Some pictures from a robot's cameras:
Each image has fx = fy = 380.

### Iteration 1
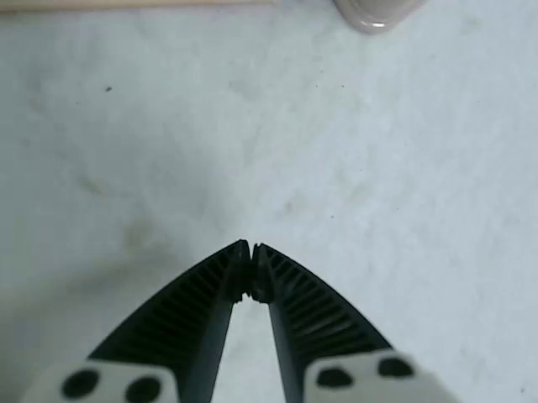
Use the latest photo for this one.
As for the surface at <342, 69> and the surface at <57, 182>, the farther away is the surface at <342, 69>.
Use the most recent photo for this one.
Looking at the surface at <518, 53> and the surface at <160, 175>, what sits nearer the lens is the surface at <160, 175>.

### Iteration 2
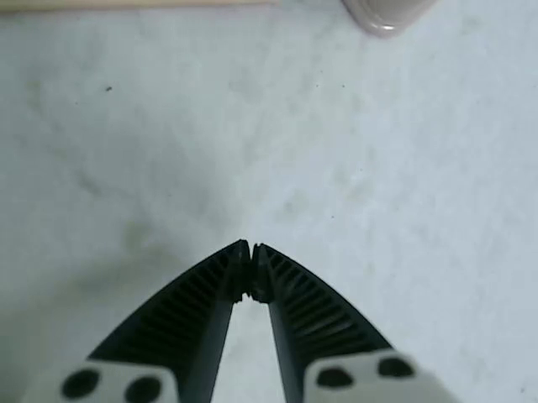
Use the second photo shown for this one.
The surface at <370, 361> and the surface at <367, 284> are 5 in apart.
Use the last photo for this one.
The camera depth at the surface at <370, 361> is 3 in.
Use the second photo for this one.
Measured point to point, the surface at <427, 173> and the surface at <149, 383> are 7 in apart.
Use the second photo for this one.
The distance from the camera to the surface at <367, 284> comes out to 8 in.
